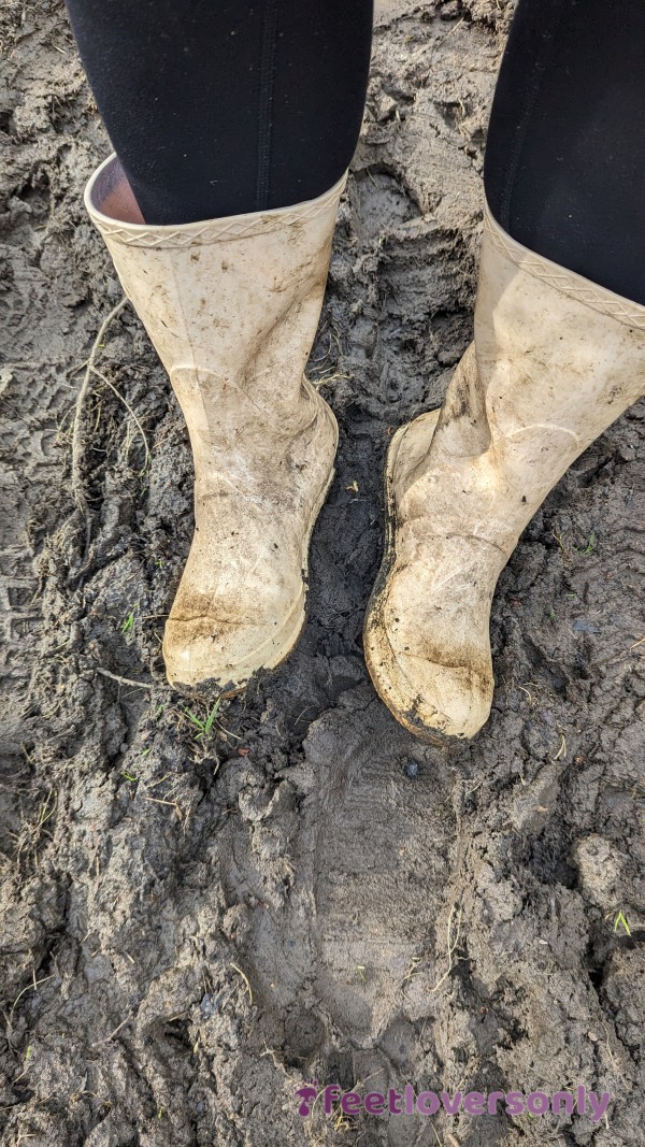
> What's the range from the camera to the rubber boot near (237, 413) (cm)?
52.1
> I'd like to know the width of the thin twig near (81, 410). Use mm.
4
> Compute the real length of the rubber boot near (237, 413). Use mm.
305
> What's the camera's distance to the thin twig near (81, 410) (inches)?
26.0
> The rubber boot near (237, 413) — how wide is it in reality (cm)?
9.6
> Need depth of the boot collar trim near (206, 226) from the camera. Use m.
0.427
